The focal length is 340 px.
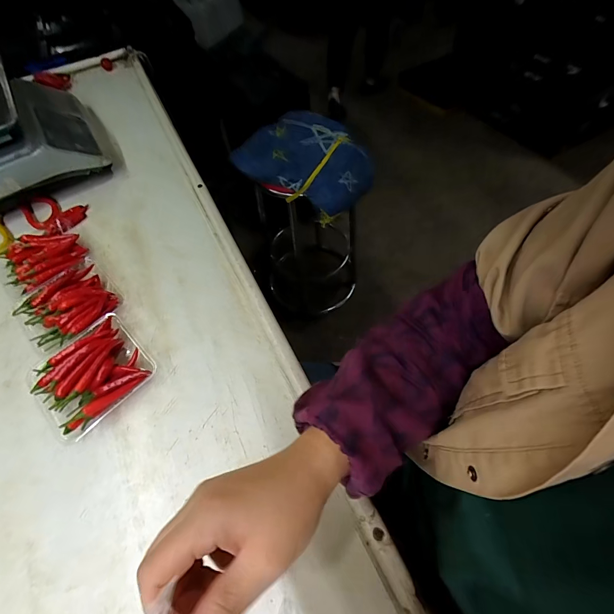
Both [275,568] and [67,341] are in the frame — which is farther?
[67,341]

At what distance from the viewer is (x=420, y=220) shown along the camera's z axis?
184.7 centimetres

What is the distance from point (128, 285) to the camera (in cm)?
51.4

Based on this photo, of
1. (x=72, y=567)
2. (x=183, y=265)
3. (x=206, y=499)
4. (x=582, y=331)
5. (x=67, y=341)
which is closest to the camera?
(x=582, y=331)

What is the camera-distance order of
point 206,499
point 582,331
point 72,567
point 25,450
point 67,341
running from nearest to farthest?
point 582,331 → point 206,499 → point 72,567 → point 25,450 → point 67,341

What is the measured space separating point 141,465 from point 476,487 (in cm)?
33.5

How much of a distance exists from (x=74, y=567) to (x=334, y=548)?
0.256 m

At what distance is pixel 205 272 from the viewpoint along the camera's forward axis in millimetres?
526

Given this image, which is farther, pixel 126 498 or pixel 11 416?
pixel 11 416

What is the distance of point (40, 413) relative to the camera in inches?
16.46

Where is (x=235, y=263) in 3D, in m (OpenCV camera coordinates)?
(-0.104, -0.065, 0.500)

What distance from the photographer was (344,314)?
1318 mm

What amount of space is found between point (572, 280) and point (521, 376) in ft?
0.204

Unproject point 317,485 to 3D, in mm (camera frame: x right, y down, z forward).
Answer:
(7, 111, 211)

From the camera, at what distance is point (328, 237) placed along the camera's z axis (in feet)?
4.848

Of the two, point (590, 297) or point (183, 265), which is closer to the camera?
point (590, 297)

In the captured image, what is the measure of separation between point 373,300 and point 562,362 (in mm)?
1183

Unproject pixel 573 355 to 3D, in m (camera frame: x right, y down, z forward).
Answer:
(0.132, 0.024, 0.168)

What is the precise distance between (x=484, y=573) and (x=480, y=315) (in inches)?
7.07

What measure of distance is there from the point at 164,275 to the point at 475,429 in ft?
1.536

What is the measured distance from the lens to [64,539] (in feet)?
1.133

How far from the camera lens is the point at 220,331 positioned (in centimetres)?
46.5

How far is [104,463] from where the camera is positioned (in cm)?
37.8
